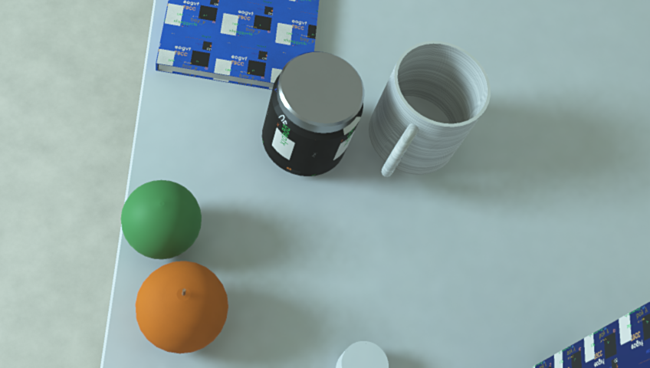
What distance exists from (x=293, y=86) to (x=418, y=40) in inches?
8.70

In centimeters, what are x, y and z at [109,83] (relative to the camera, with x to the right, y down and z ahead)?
(-41.9, -19.5, 161.4)

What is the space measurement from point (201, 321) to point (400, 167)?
10.16 inches

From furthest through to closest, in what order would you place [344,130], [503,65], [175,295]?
[503,65], [344,130], [175,295]

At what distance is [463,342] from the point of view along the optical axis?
737 mm

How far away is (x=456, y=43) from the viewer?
878 millimetres

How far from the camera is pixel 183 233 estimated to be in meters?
0.674

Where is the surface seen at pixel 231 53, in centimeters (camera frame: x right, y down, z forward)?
(-9.1, -12.7, 80.4)

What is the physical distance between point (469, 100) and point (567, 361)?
0.839 feet

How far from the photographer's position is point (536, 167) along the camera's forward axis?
32.70 inches

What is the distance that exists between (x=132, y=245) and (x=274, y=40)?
261 mm

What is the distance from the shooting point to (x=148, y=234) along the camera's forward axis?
66.6 cm

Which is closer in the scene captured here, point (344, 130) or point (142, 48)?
point (344, 130)

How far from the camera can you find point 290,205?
2.498ft

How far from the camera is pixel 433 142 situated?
74.1 cm

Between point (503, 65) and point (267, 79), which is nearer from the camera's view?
point (267, 79)

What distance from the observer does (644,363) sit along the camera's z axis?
1.836 feet
